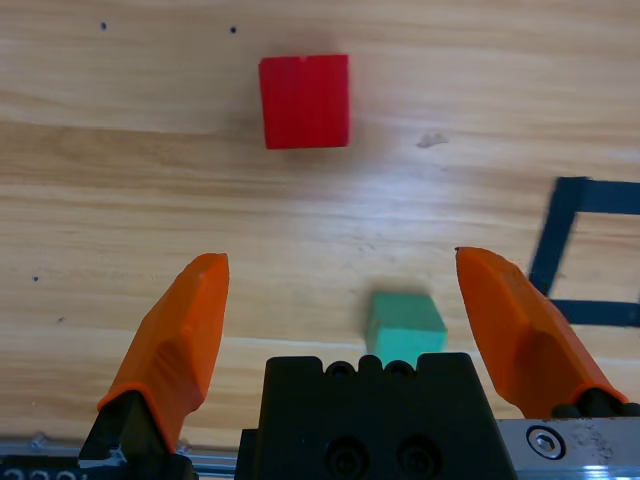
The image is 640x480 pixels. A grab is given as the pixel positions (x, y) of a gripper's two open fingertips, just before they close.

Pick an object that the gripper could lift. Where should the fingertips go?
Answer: [[248, 103], [366, 95]]

